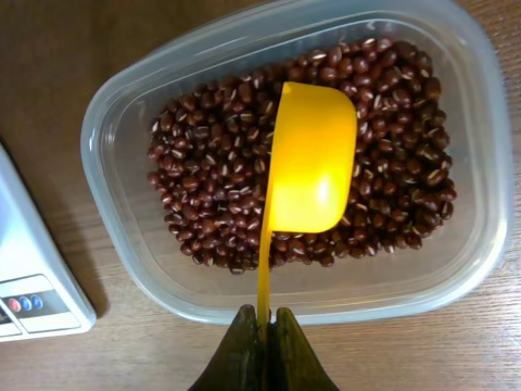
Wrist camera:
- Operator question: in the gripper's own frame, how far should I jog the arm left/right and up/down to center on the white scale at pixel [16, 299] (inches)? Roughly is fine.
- It's 8 in left and 5 in down.
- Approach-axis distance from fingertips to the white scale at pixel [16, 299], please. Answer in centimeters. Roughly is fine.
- About 15 cm along the axis.
